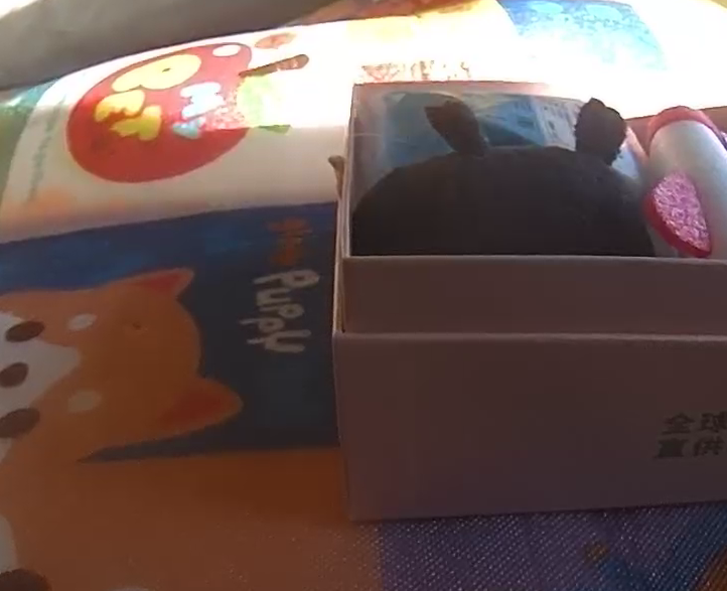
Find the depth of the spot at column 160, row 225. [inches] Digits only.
14.9
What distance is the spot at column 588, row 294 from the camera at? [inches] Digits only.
5.9
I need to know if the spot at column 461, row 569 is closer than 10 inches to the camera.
Yes.
